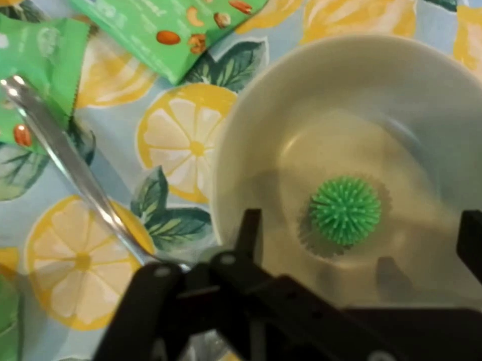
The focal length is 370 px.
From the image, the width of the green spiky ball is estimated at four centimetres.
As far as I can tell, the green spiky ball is twenty centimetres from the camera.
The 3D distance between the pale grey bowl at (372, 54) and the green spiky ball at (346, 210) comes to eight centimetres.
